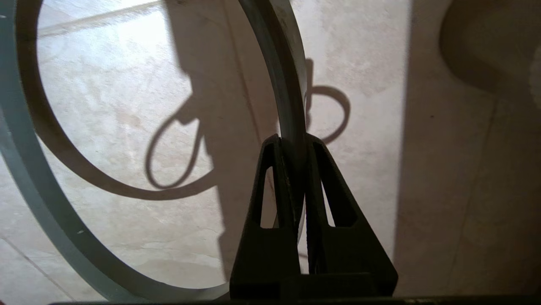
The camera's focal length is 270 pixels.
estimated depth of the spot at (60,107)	24.8 cm
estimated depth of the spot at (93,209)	31.2 cm
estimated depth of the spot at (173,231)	35.4 cm
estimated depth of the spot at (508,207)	46.7 cm
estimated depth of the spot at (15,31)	21.3 cm
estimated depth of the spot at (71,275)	35.8 cm
